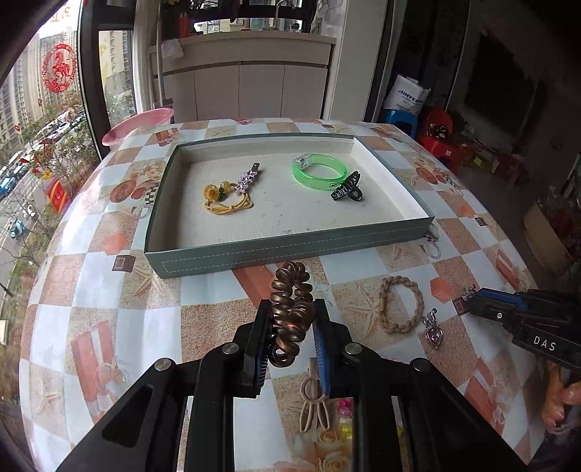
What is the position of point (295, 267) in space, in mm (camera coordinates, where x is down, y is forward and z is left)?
(12, 133, -2)

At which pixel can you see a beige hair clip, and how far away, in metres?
(314, 403), 0.123 metres

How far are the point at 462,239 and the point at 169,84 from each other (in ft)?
5.283

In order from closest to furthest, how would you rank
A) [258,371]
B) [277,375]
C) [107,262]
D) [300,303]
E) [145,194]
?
[258,371] → [300,303] → [277,375] → [107,262] → [145,194]

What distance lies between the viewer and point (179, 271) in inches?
6.77

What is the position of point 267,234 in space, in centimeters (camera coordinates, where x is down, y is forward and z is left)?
(-1.3, 21.7, 2.5)

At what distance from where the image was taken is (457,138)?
1.718 m

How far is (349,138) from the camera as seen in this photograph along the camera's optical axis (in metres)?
0.339

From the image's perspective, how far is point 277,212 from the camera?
0.237 m

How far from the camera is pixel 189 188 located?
25.7 cm

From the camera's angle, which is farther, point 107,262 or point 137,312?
point 107,262

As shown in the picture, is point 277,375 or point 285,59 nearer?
point 277,375

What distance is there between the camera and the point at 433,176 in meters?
0.356

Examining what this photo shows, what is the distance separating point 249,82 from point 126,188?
51.84 inches

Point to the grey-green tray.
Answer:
(291,247)

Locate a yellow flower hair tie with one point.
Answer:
(225, 200)

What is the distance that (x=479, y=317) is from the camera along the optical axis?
0.175 metres

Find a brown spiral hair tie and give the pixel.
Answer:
(292, 309)

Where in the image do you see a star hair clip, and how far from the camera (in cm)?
(249,178), 25.7 cm

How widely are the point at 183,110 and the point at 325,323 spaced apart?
1607 millimetres

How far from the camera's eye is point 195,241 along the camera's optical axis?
0.204 meters

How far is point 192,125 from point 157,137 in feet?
0.284

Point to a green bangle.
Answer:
[320, 171]
